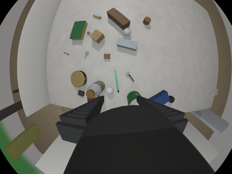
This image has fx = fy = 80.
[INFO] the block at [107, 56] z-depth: 36.2 cm
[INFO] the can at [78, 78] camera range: 37.2 cm
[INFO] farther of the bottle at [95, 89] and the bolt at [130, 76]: The bolt
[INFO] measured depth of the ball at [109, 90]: 37.1 cm
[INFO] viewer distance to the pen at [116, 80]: 39.2 cm
